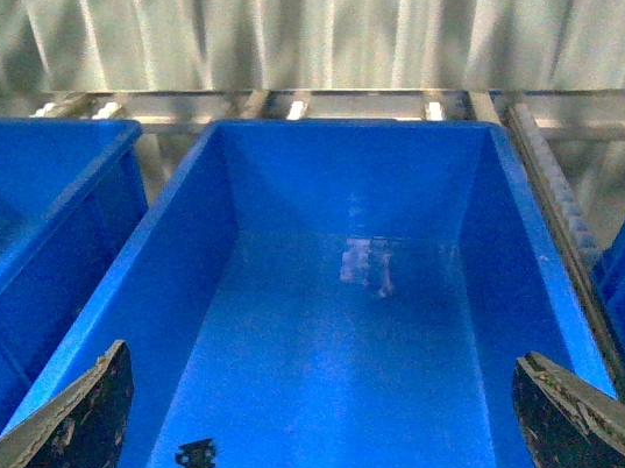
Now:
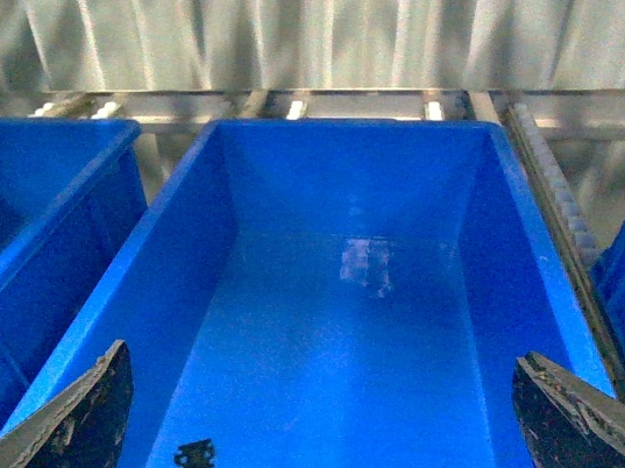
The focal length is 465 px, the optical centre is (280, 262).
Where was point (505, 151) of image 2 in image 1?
[506, 152]
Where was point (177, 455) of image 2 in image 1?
[178, 455]
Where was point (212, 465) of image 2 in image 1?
[213, 464]
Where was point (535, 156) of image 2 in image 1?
[536, 156]
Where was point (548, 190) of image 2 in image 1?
[549, 190]
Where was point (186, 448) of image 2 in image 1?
[188, 448]
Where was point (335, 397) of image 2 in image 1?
[336, 397]
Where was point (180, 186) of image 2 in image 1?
[182, 187]
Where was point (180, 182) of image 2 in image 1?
[182, 182]
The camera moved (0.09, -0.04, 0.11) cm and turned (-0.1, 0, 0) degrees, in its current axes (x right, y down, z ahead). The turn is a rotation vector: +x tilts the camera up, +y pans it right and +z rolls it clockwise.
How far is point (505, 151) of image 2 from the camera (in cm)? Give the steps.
In image 1: (506, 152)
Lens distortion: small
Corrected for the turn = (506, 152) rotated by (0.1, 0, 0) degrees = (506, 151)
Parallax in x = 506 − 505 = 1 px, too small to triangulate
Depth by eye ≈ 53.3 cm
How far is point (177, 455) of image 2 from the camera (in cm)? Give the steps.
In image 1: (178, 455)
Lens distortion: small
Corrected for the turn = (178, 455) rotated by (0.1, 0, 0) degrees = (178, 454)
Parallax in x = 178 − 177 = 1 px, too small to triangulate
Depth by eye ≈ 42.9 cm
